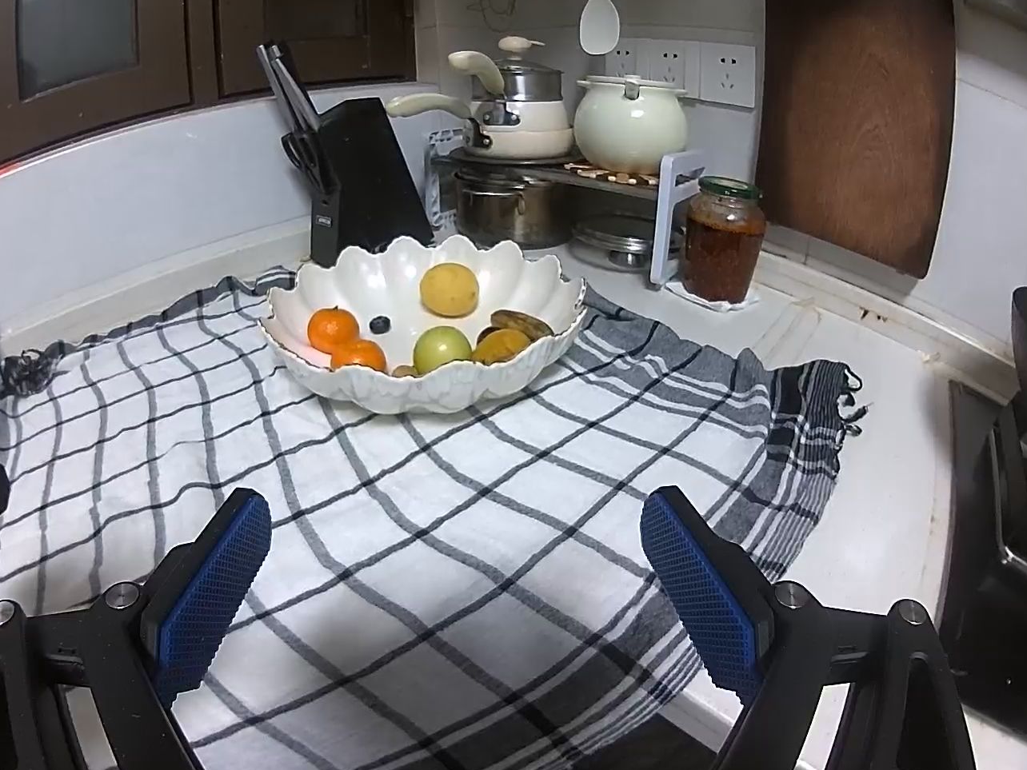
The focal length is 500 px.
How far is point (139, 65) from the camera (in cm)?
50.6
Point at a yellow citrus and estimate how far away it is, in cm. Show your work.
Position in the image: (449, 290)
Edge pixels: (419, 290), (478, 290)
Size in the image = 478 - 419 = 59 px
True size ~ 6.0 cm
Distance from the camera = focal length * true size / size in the image = 500 * 6.0 / 59 = 50.8 cm
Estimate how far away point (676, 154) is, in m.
0.515
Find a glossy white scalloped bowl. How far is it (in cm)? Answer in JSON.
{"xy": [361, 270], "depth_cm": 53.0}
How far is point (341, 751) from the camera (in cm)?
17.0
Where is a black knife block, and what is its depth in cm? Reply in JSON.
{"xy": [369, 170], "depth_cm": 62.2}
